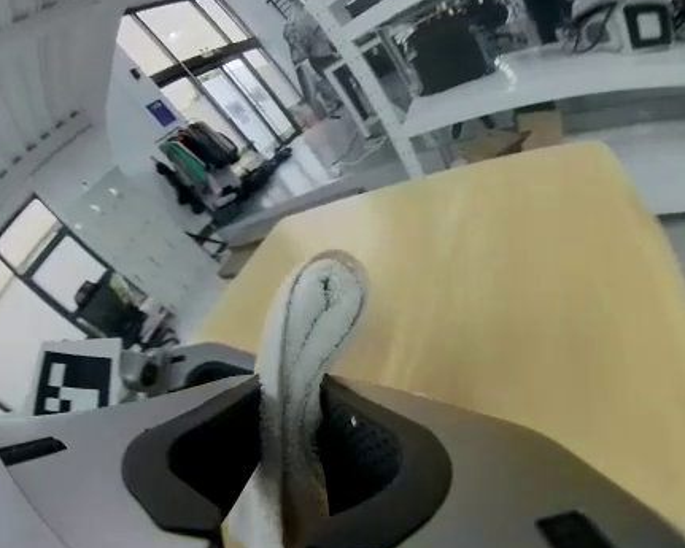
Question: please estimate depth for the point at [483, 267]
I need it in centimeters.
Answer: 19.5 cm

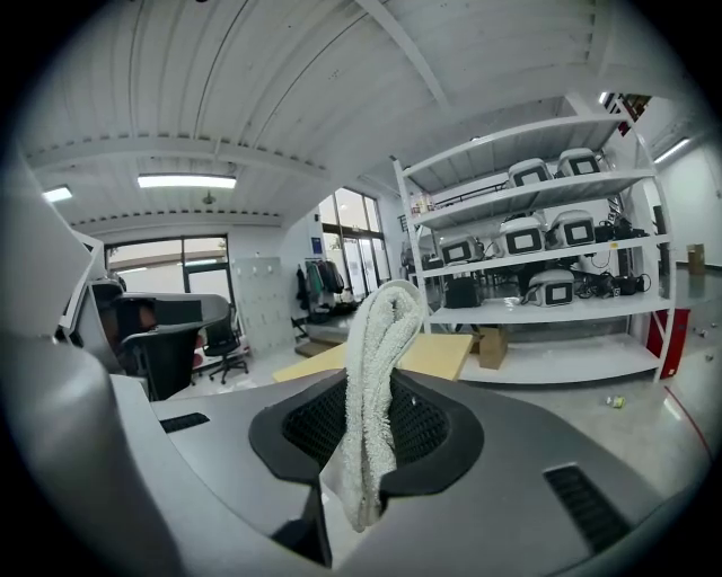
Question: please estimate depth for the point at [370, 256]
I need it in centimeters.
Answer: 640.1 cm

